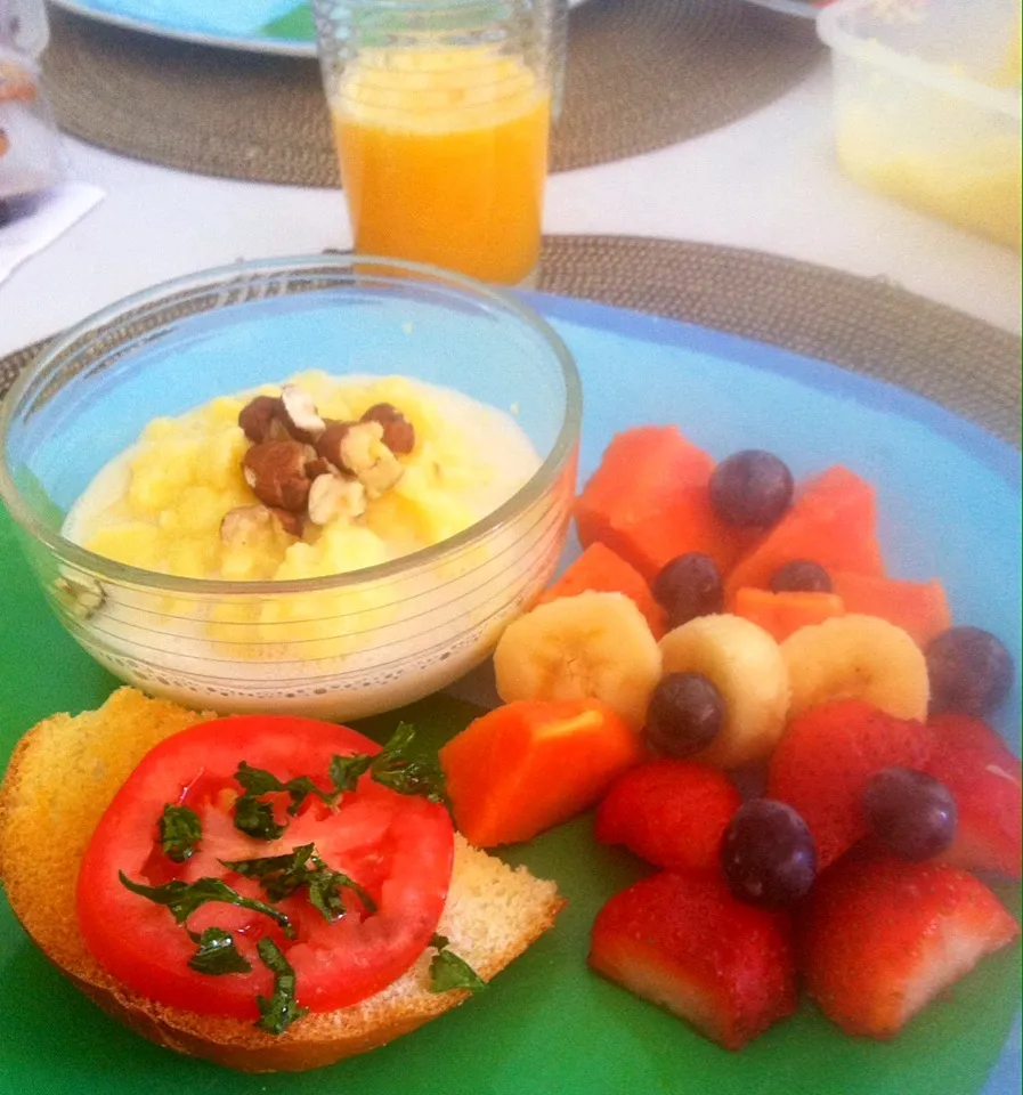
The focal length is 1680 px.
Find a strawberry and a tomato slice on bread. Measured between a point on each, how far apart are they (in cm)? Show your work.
Strawberry: pixel (893, 939), depth ≈ 31.7 cm
Tomato slice on bread: pixel (337, 835), depth ≈ 32.7 cm
Gap across the image ≈ 10.7 cm
Depth gap = 32.7 − 31.7 = 1.0 cm
Straight-line distance = √(gap across the image² + depth gap²) = √(10.7² + 1.0²) = 10.7 cm
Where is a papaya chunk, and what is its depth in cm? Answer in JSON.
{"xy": [534, 768], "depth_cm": 34.7}
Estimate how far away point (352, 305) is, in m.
0.453
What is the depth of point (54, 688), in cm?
39.0
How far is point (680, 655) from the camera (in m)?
0.368
